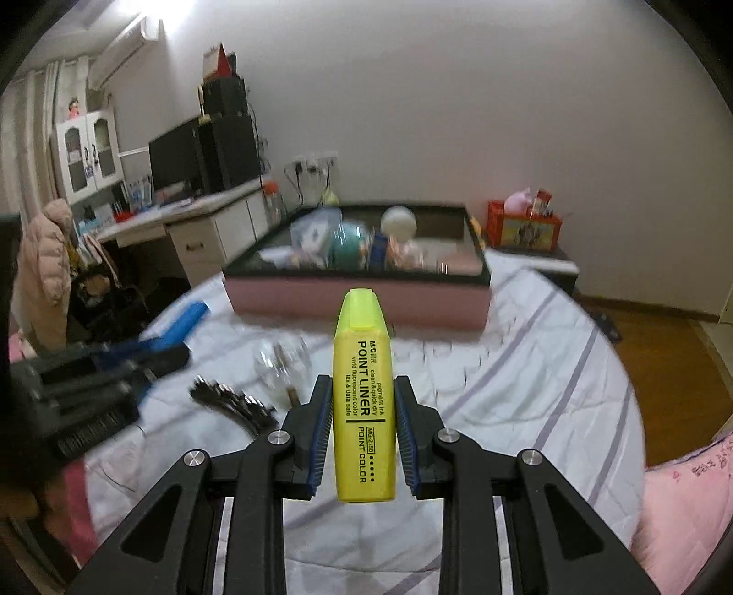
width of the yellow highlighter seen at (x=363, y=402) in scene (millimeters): 23
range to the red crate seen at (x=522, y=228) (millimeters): 1025
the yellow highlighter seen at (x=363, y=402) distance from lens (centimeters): 10.3
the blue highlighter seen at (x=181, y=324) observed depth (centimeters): 15.8
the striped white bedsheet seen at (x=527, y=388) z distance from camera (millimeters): 186
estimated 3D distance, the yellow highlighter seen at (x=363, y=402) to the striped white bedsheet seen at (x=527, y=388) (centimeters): 15.4
